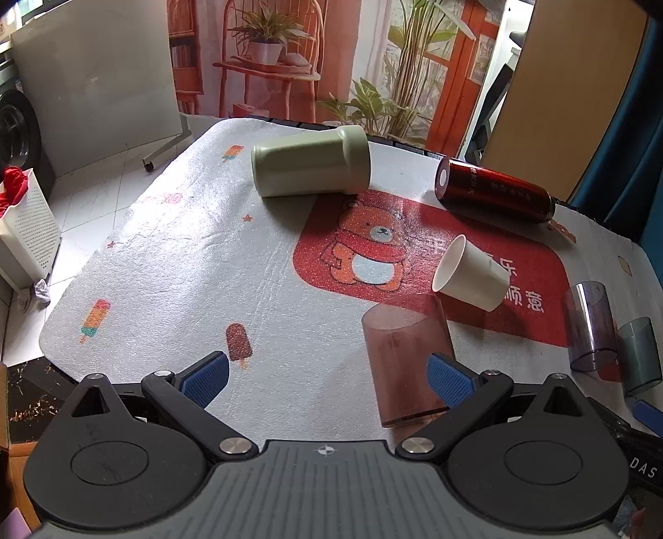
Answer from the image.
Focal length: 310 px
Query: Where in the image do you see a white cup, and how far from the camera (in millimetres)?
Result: (x=470, y=276), 271 mm
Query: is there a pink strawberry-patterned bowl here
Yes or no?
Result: no
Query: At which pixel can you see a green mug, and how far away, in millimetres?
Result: (x=311, y=166), 337 mm
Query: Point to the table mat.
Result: (x=174, y=265)
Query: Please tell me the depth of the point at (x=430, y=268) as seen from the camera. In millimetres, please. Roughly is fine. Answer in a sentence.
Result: The camera is 338 mm from the point at (x=430, y=268).
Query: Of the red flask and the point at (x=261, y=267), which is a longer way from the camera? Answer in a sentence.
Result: The red flask is the more distant one.
